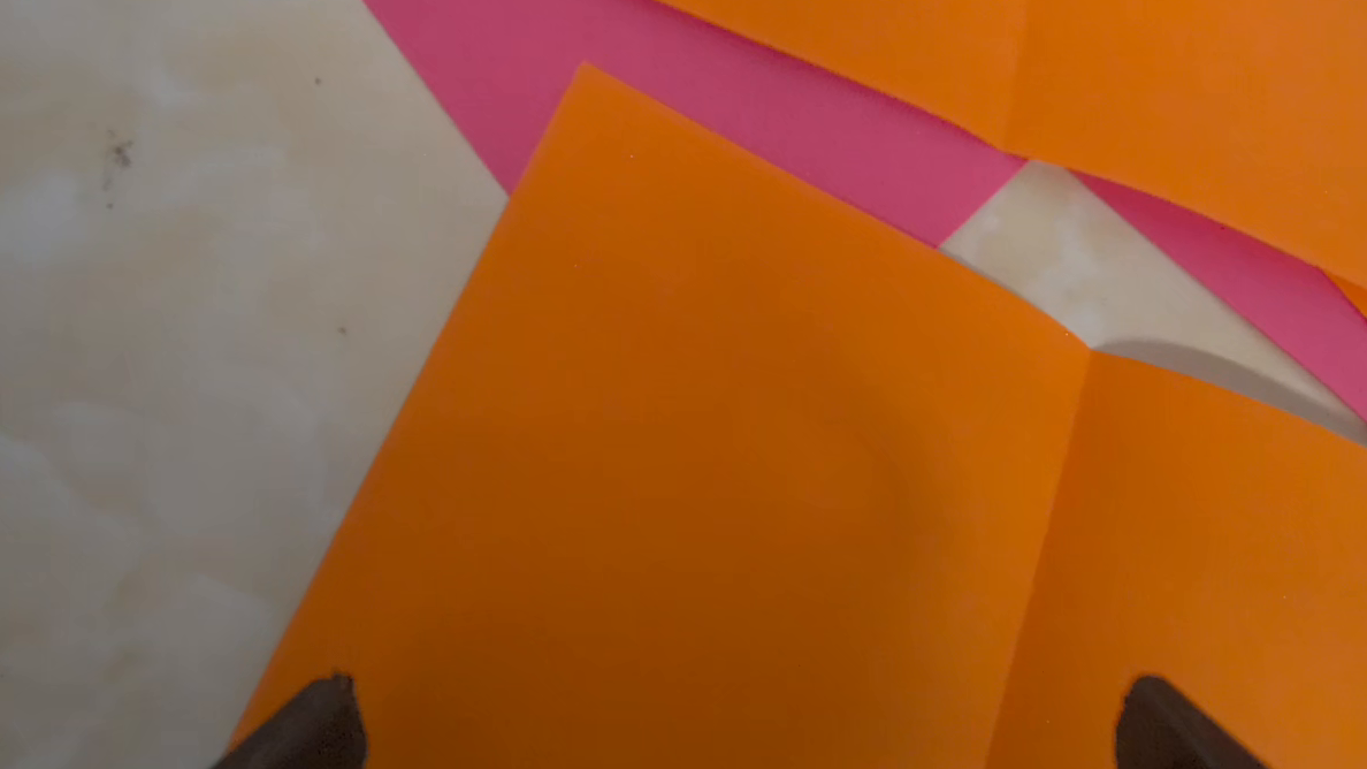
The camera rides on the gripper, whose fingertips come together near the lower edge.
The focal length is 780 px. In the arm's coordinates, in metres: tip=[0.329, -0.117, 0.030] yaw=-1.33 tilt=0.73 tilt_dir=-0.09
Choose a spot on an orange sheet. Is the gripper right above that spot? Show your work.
Orange sheet: at (723, 452)
Going straight down, the gripper lands at: (712, 694)
Offset right in the image ~ 0.002 m
Offset up in the image ~ 0.032 m
Image right, in the arm's axes = (cos(yaw), sin(yaw)) = (cos(-1.33), sin(-1.33)) = (0.238, -0.971)
Image up, in the arm's axes = (-sin(yaw), cos(yaw)) = (0.971, 0.238)
Move = offset right * image right + offset up * image up = 0.002 * (0.238, -0.971) + 0.032 * (0.971, 0.238) = (0.032, 0.006) m
New position = tip + move = (0.329, -0.117) + (0.032, 0.006) = (0.361, -0.111) m
Length of the move = sqrt(0.032**2 + 0.006**2) = 0.033 m
Lined up (within 0.02 m)? 0.033 >= 0.02, so no
